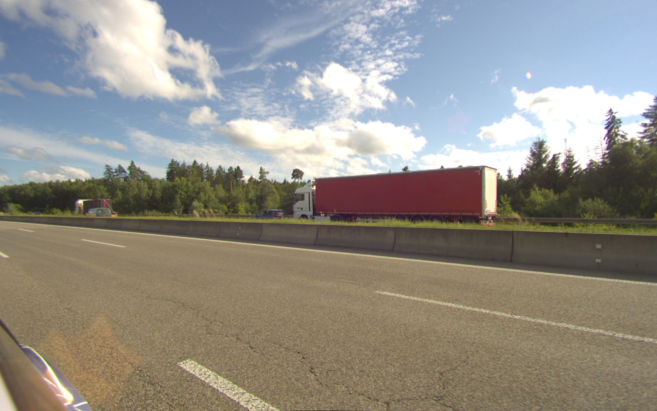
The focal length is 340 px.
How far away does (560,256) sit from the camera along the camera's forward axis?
8222mm

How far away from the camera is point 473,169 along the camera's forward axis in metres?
20.6

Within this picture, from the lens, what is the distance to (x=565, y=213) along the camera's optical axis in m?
49.2

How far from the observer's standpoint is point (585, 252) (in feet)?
26.2

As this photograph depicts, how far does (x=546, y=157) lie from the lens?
6902cm

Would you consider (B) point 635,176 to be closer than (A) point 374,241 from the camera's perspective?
No

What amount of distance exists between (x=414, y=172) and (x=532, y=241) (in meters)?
14.7

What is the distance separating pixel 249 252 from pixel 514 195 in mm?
15291

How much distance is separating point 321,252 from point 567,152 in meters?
70.7

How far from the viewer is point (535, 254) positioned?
8.59 metres

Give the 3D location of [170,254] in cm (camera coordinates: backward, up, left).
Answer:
(-1132, -162, 506)

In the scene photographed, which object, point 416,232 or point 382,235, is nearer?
point 416,232

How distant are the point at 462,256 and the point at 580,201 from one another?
4863cm

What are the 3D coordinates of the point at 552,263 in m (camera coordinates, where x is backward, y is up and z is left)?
(-8.27, -1.40, -5.55)

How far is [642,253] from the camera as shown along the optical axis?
7326mm

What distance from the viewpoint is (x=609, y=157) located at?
54492mm

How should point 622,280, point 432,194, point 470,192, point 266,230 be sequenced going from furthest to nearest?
1. point 432,194
2. point 470,192
3. point 266,230
4. point 622,280

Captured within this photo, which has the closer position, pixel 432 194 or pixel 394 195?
pixel 432 194

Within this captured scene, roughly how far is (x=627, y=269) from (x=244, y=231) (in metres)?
14.0

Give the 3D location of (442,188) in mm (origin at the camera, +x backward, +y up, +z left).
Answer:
(-21777, 972, -7624)

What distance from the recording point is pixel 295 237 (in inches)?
563

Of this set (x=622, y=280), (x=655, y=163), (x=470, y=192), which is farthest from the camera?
(x=655, y=163)

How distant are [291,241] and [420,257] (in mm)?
6053
